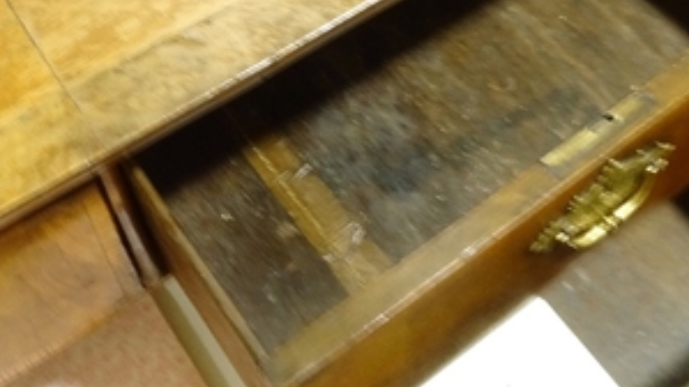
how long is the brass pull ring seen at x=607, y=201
Approx. 9.3 cm.
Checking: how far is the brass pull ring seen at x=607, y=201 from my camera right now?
Approx. 86.3 cm.
